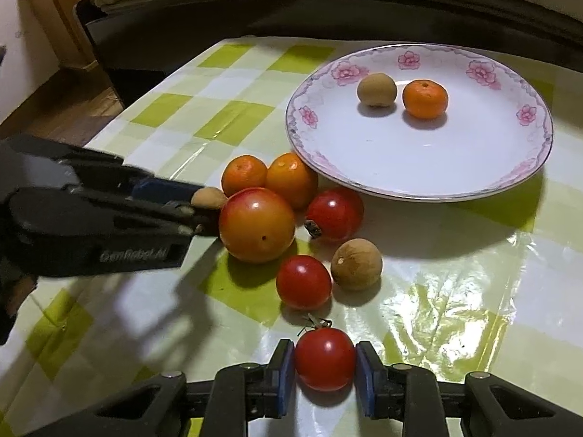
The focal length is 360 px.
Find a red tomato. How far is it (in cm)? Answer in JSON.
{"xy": [334, 215], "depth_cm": 19.1}
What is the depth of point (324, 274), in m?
0.179
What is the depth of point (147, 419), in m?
0.063
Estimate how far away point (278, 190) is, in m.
0.209
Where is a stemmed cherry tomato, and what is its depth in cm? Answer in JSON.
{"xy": [324, 360], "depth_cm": 13.4}
